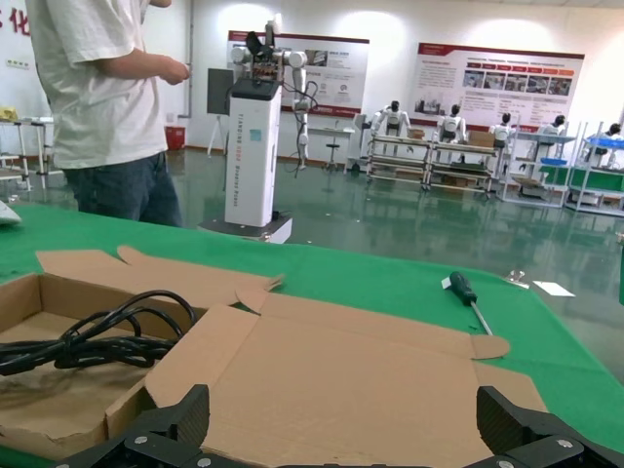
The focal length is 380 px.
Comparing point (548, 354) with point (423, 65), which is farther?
point (423, 65)

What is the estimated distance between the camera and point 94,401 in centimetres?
34.8

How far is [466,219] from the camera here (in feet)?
15.30

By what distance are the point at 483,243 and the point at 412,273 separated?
345.8 centimetres

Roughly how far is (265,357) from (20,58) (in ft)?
20.16

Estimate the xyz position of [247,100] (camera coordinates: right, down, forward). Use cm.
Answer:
(-42.8, -86.6, 243.7)

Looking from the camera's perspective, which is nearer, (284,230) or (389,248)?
(284,230)

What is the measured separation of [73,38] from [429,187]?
597.9 centimetres

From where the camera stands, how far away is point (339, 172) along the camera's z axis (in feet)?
22.29

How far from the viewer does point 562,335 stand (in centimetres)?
56.9

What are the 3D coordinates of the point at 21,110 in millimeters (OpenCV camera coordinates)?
(-3732, -1607, 4822)

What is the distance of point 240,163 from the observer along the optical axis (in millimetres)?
2563

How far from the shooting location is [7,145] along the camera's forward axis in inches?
170.60

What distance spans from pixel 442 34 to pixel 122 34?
6.54m

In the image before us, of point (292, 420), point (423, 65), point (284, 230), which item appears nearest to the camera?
point (292, 420)

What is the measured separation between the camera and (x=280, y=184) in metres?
5.42

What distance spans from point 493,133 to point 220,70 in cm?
456.7

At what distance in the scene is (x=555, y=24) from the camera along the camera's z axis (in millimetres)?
6021

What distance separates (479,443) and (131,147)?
3.734ft

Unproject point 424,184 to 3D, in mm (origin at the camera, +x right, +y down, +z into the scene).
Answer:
(1846, -863, 6385)

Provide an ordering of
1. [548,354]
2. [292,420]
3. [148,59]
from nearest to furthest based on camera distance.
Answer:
1. [292,420]
2. [548,354]
3. [148,59]

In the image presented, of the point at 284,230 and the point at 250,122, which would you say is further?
the point at 284,230

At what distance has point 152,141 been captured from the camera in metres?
1.18
